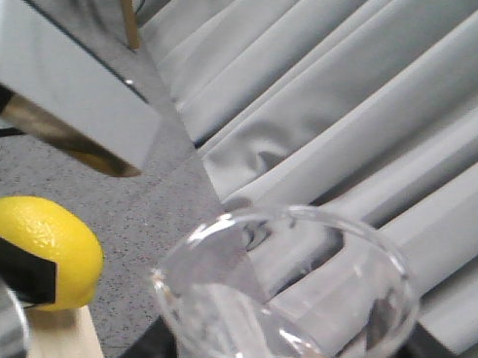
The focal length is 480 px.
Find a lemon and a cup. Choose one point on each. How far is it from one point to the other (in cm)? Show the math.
Lemon: pixel (35, 223), depth ≈ 30.1 cm
Cup: pixel (288, 303), depth ≈ 12.6 cm
Difference in the image plane ≈ 16.0 cm
Depth difference = 30.1 - 12.6 = 17.5 cm
Distance = sqrt(difference in the image plane^2 + depth difference^2) = sqrt(16.0^2 + 17.5^2) = 23.7 cm
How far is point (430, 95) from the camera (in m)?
0.638
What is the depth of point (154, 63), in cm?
91.1
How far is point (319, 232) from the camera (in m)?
0.111
